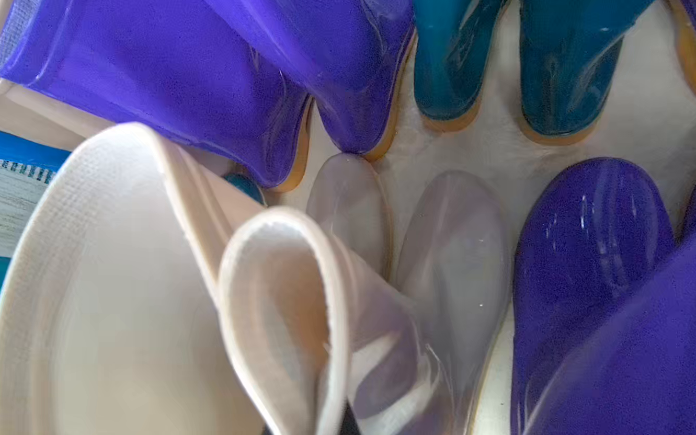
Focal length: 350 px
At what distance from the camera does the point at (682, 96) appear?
About 30.7 cm.
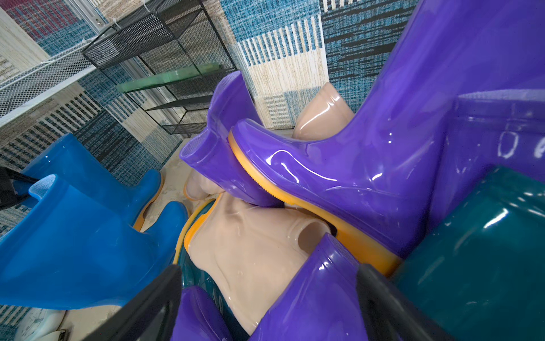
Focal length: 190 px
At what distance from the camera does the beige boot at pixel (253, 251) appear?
About 28.2 cm.
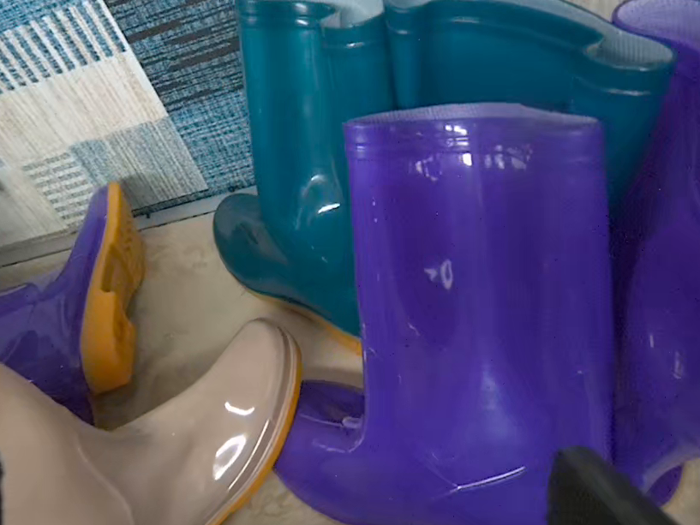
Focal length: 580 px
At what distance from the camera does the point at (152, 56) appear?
About 54.9 cm.
